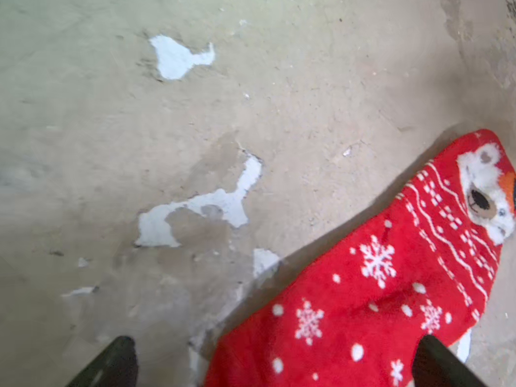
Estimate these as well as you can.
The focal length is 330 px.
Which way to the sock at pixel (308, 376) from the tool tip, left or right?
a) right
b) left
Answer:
a
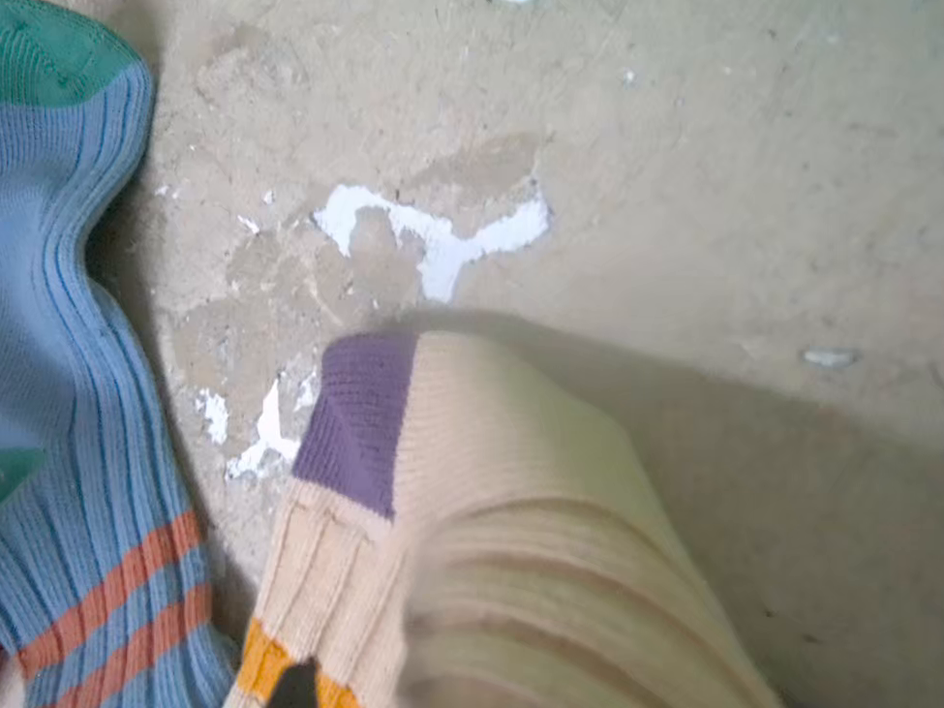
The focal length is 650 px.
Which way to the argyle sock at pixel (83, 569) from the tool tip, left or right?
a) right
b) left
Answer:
b
